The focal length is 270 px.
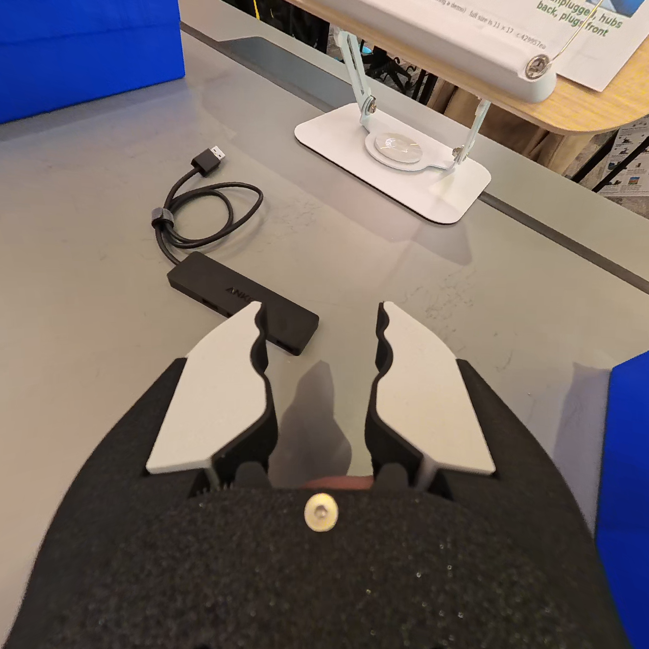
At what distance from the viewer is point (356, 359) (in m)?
0.192

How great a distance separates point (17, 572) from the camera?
113 millimetres

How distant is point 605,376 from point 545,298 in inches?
3.09

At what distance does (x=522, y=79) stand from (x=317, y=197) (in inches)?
6.75

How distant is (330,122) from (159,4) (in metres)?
0.208

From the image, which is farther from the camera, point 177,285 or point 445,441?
point 177,285

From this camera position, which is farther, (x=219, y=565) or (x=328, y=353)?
(x=328, y=353)

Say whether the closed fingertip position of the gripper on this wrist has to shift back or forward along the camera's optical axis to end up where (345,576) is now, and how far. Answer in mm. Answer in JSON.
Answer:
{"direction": "back", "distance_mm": 102}

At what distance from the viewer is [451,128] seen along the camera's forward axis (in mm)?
421

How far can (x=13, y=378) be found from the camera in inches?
5.88

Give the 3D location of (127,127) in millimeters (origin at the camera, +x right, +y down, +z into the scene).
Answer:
(-205, -205, 283)

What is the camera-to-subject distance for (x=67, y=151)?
0.816 feet

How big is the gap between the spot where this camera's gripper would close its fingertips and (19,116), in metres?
0.359

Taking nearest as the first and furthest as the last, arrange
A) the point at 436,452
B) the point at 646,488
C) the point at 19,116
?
the point at 436,452, the point at 646,488, the point at 19,116

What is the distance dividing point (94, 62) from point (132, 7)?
0.066 m

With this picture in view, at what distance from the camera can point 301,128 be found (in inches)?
13.24

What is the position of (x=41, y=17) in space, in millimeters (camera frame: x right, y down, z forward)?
(-239, -260, 230)

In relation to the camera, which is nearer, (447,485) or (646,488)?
(447,485)

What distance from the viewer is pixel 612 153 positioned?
5.081ft

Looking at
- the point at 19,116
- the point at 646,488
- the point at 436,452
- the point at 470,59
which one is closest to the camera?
the point at 436,452

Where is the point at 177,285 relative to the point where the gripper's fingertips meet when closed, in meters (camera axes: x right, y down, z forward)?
(-0.101, -0.018, 0.046)

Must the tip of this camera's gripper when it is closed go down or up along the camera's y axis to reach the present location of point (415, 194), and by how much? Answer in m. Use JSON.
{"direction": "up", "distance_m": 0.136}

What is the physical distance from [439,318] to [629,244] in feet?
1.044

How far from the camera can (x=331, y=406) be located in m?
0.172

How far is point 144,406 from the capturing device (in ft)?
0.241

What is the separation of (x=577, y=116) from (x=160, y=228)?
301 millimetres

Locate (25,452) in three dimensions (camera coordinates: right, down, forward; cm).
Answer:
(-14.7, 6.3, 13.4)
